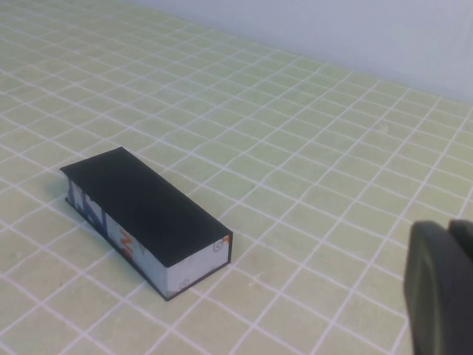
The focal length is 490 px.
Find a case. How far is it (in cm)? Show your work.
Pixel: (148, 220)
Opposite edges: (114, 246), (174, 186)
Apparent size = √((174 - 114)² + (246 - 186)²) = 85 px
Real size ≈ 7.3 cm
Distance from the camera = focal length × real size / apparent size = 490 × 7.3 / 85 = 42.1 cm
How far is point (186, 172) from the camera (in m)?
0.542
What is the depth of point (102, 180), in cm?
46.0
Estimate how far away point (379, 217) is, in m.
0.501
